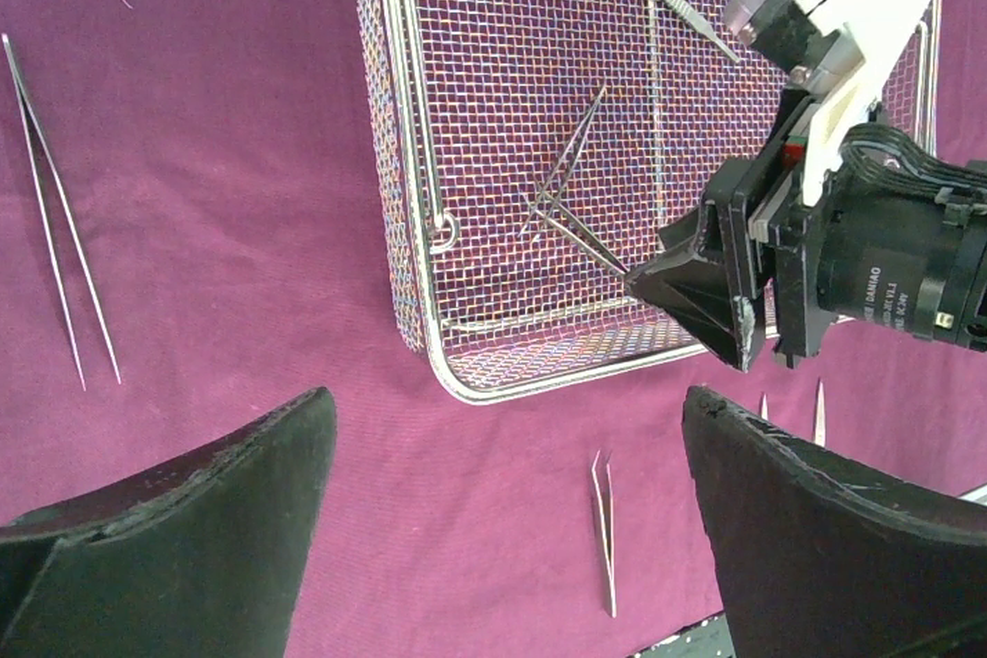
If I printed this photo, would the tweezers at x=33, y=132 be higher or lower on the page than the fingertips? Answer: Higher
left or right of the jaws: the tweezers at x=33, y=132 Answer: Left
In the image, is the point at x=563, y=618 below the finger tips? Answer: Yes
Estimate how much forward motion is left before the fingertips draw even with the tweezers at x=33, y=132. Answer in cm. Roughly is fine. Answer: 12 centimeters
